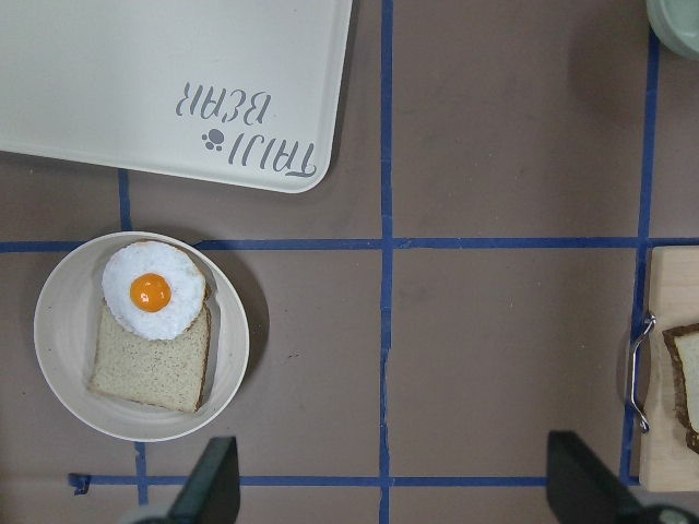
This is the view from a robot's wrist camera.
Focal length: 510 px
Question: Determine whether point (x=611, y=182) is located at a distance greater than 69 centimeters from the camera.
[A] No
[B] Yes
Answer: A

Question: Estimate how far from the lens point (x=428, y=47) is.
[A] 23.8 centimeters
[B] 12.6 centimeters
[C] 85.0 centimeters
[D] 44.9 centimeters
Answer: D

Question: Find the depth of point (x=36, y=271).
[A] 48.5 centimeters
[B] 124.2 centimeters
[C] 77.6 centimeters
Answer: A

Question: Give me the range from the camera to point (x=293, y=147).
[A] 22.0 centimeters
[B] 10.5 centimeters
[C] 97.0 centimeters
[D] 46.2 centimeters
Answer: D

